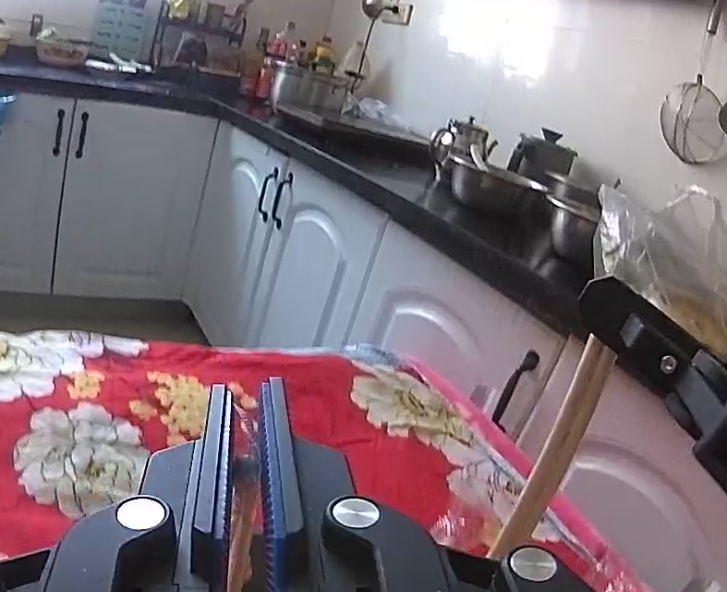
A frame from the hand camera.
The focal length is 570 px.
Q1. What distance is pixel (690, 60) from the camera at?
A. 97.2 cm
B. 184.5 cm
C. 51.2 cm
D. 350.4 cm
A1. A

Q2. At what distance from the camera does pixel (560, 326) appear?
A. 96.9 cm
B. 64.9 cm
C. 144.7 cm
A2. B

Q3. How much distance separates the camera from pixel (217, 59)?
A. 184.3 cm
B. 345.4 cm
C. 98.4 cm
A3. A

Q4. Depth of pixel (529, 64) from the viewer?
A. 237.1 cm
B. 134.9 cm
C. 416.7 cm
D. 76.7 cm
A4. B

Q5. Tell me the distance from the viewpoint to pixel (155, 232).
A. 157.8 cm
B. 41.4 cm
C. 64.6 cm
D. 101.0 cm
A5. A

